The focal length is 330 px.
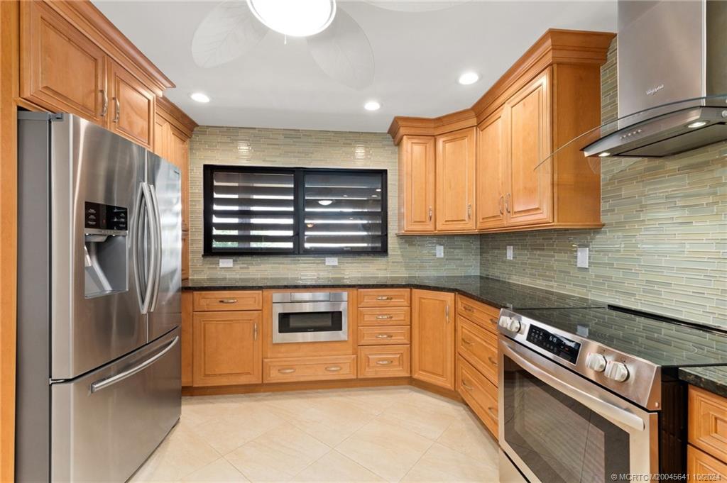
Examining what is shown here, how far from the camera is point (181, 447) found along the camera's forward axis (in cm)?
210

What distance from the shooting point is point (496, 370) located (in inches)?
80.0

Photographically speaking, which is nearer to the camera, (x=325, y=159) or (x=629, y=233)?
(x=629, y=233)

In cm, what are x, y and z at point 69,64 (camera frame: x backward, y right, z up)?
(-159, -139, 84)

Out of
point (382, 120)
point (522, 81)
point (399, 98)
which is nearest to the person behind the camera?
point (522, 81)

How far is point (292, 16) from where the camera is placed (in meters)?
1.05

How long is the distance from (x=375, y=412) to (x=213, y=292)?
1617 millimetres

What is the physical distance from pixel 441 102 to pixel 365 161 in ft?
3.34

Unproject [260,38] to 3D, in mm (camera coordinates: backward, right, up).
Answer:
(-1283, -393, 778)

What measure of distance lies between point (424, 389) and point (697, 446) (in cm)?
220

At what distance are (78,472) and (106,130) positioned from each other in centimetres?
153

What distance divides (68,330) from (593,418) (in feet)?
6.77

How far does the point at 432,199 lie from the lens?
3139 millimetres

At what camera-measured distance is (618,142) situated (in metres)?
1.33

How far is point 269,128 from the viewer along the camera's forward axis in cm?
337

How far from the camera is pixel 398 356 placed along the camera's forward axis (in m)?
2.97

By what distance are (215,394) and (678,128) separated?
11.0 ft

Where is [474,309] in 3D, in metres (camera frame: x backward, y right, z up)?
(-2.34, 0.78, -0.48)

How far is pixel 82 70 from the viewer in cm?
167

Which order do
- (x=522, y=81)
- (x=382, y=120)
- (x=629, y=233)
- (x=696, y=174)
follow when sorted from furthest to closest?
(x=382, y=120) → (x=522, y=81) → (x=629, y=233) → (x=696, y=174)

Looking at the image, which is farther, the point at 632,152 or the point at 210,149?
the point at 210,149

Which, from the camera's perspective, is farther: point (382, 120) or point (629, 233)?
point (382, 120)

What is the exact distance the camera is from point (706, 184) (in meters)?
1.40
